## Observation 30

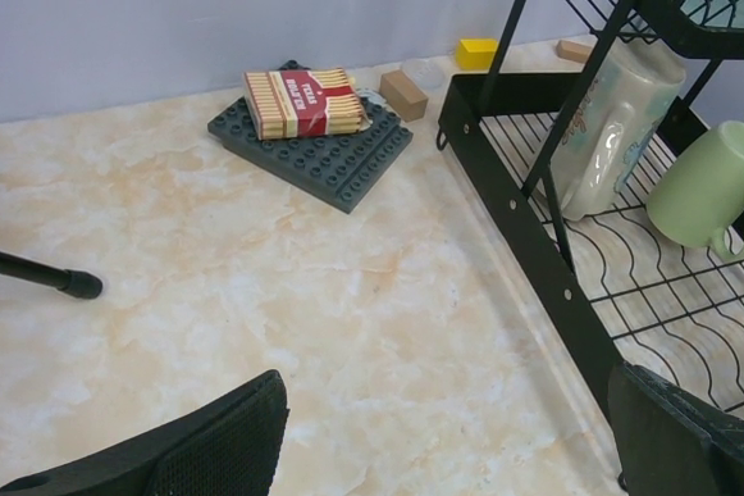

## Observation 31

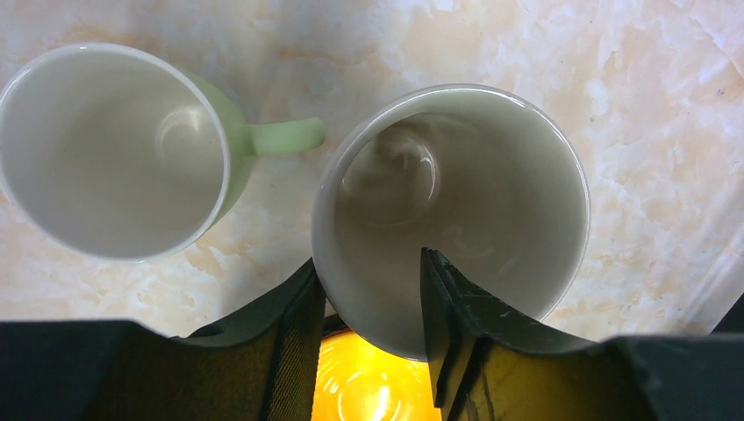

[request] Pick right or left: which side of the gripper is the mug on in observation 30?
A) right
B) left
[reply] A
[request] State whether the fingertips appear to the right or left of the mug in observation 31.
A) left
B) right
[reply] B
